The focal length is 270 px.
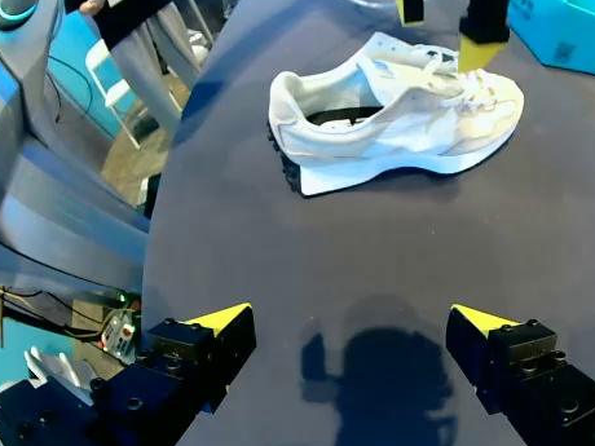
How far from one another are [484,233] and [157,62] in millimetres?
1457

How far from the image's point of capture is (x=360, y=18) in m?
0.41

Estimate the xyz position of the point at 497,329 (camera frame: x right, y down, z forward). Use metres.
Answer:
(0.065, 0.038, 0.069)

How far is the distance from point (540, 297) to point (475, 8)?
0.26m

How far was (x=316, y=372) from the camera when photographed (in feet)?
0.75

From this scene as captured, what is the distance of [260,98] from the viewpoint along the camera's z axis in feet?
1.25

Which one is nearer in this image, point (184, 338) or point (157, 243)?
point (184, 338)

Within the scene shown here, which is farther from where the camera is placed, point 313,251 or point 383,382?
point 313,251

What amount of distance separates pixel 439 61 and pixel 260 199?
0.24 metres

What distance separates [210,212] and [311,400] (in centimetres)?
24.0

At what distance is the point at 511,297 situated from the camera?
0.19 meters

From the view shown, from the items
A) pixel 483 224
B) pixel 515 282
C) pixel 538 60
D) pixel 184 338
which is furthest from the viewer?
pixel 538 60

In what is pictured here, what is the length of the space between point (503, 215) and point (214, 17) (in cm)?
241.5

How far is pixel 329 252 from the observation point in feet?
0.88

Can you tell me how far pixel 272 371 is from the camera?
0.24 m

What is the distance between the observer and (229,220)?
1.037 ft

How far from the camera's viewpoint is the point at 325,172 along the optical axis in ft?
0.88

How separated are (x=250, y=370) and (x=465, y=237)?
255 millimetres

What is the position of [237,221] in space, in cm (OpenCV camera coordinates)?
(-7.0, -0.1, 31.2)

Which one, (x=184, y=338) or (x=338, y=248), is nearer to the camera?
(x=184, y=338)

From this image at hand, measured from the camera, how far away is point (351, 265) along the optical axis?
25.6 centimetres

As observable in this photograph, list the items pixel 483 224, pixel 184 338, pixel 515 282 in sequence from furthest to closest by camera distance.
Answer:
1. pixel 483 224
2. pixel 515 282
3. pixel 184 338

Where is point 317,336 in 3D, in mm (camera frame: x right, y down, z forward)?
(15, 107, 242)
